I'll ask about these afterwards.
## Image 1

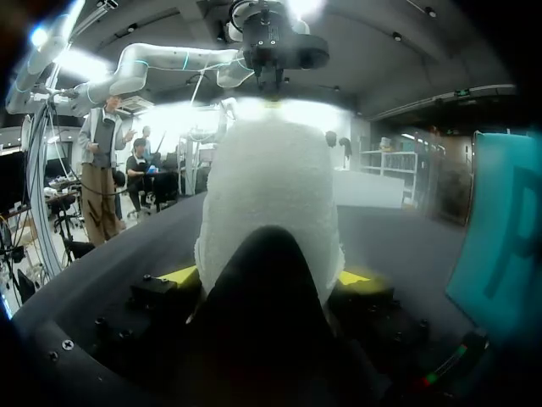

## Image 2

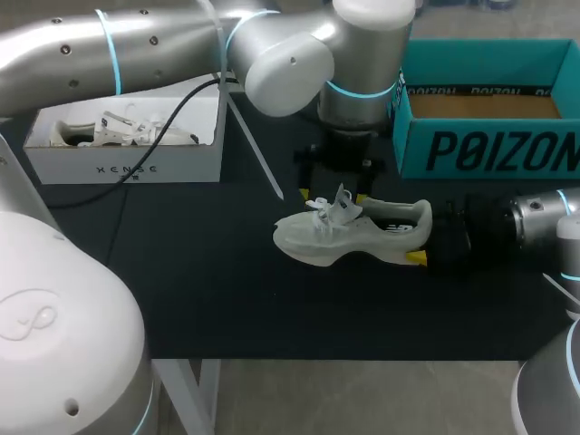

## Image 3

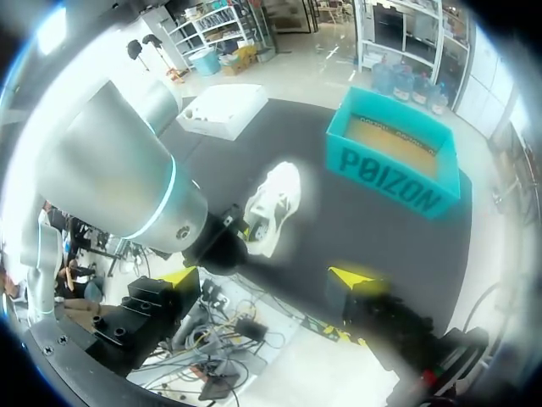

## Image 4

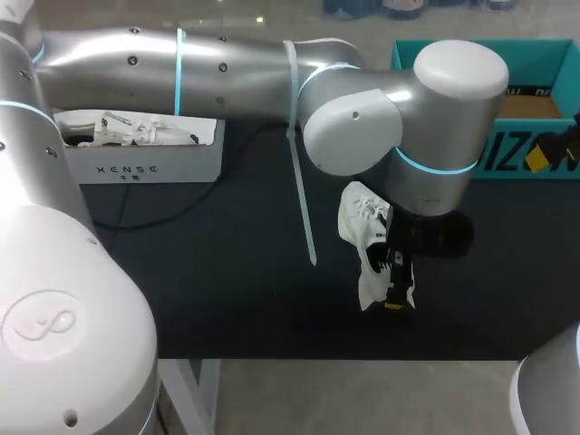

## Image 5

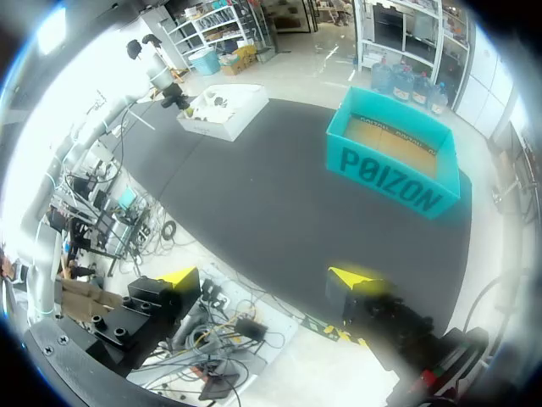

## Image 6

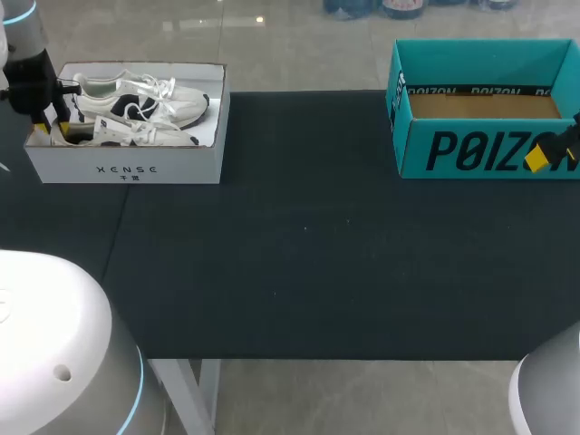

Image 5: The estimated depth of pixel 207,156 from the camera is 70 cm.
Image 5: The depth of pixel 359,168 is 43 cm.
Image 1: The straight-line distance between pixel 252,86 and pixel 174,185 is 307 cm.
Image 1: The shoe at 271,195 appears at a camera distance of 7 cm.
